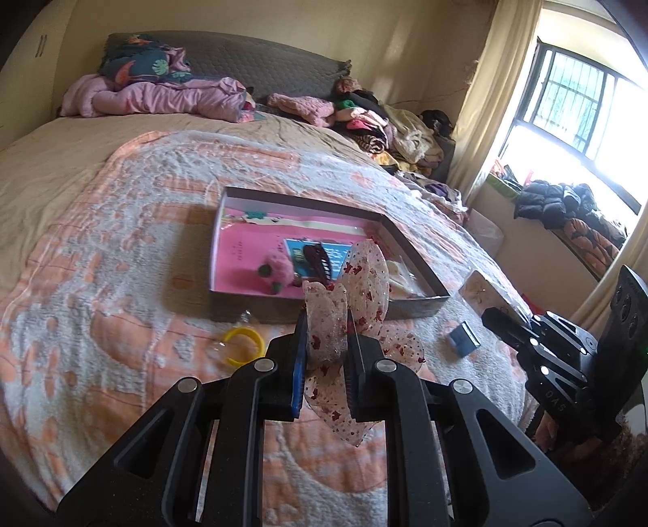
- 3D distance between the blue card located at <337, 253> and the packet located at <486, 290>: 23.5 centimetres.
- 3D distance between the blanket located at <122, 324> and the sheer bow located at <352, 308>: 19.5 centimetres.
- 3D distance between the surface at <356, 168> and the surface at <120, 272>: 79.0 centimetres.
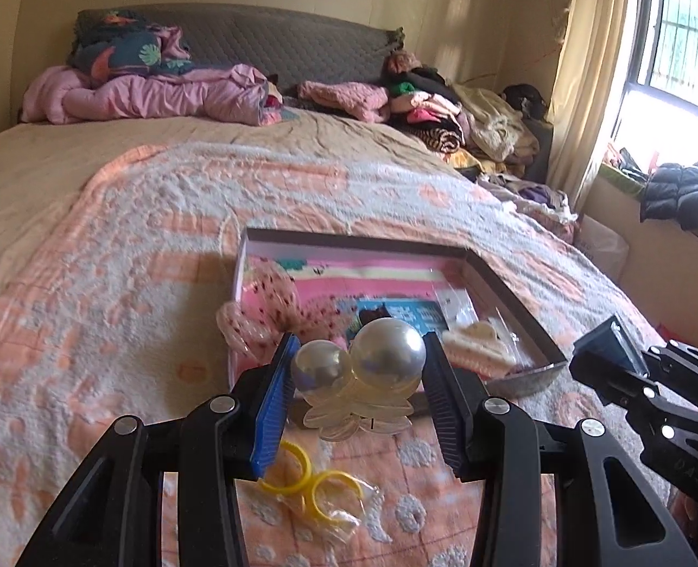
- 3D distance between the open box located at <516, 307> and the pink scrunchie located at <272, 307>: 27.3 centimetres.
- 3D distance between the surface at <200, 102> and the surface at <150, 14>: 113.8 centimetres.
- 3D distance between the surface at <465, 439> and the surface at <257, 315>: 19.4 centimetres.
